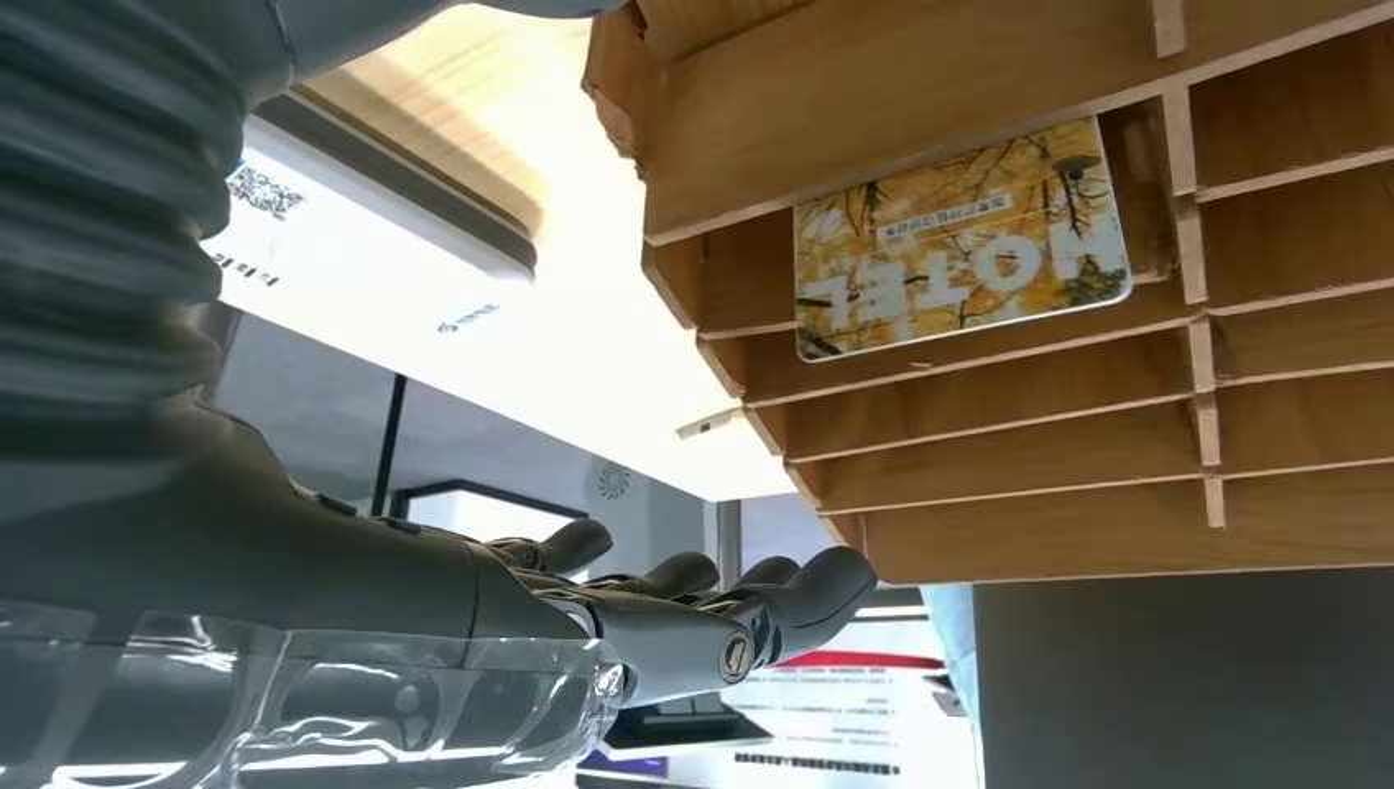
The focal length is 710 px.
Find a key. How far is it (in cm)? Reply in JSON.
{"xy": [962, 239], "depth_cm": 12.2}
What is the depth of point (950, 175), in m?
0.13
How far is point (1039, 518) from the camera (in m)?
0.21
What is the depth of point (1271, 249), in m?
0.14
